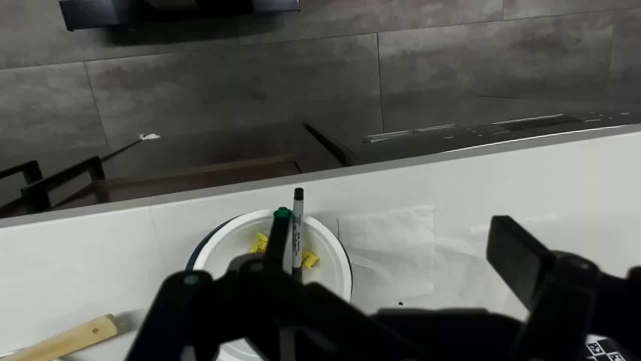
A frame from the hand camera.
which nearer pixel column 149, row 61 or pixel column 150, row 231 = pixel column 150, row 231
which nearer pixel column 162, row 288 or pixel column 283, row 26 = pixel column 162, row 288
pixel column 313, row 102 depth (metres) = 1.278
pixel column 162, row 288 to pixel column 94, row 82 straight line (metres) = 1.297
